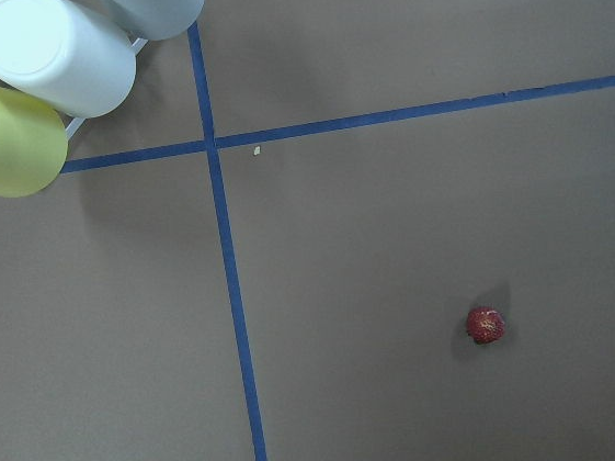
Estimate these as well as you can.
[request] How wide should I open the fingers to get around the red strawberry at column 486, row 323? Use m. No need to be exact.
[reply] about 0.03 m
